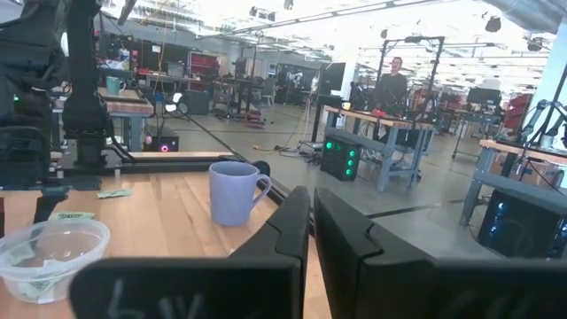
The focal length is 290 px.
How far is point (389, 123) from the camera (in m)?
3.114
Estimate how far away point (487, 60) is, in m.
4.708
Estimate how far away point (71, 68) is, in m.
0.577
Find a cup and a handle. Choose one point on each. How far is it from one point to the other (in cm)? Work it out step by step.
Cup: pixel (227, 198), depth ≈ 50.1 cm
Handle: pixel (262, 176), depth ≈ 54.8 cm
Gap across the image ≈ 6.7 cm
Depth gap = 54.8 - 50.1 = 4.7 cm
Distance = sqrt(gap across the image^2 + depth gap^2) = sqrt(6.7^2 + 4.7^2) = 8.2 cm
